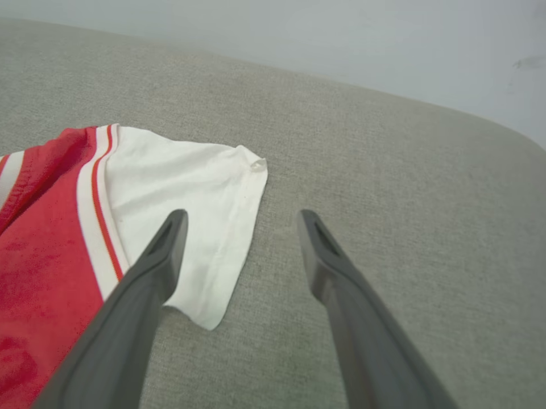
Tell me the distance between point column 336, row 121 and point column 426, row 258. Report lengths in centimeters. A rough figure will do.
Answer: 15
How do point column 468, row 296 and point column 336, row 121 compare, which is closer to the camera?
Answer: point column 468, row 296
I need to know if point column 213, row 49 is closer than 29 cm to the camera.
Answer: no
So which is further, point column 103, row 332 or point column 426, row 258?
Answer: point column 426, row 258
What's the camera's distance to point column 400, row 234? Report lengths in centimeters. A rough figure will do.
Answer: 21
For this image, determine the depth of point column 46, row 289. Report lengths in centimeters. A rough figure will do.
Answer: 13
